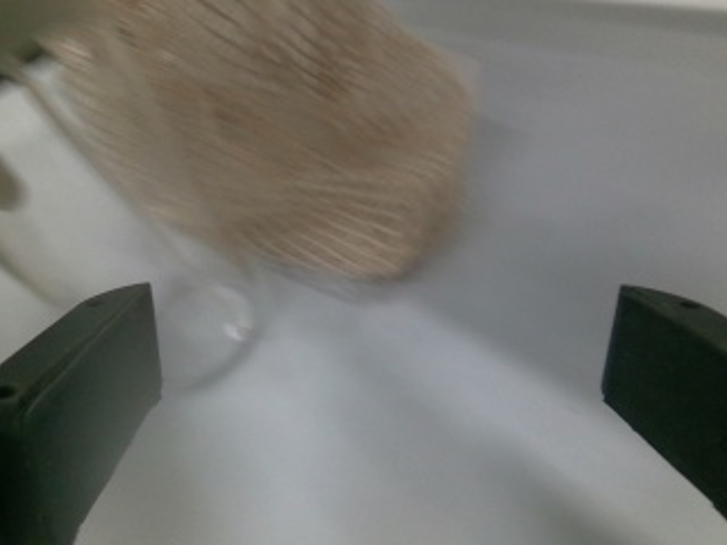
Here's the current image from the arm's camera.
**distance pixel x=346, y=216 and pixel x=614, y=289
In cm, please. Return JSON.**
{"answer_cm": 9.1}

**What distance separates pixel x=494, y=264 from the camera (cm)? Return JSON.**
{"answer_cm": 17.8}

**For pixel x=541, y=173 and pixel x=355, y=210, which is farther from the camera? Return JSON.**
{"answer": "pixel x=541, y=173"}

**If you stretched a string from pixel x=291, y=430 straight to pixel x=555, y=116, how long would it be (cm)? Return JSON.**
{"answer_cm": 17.7}

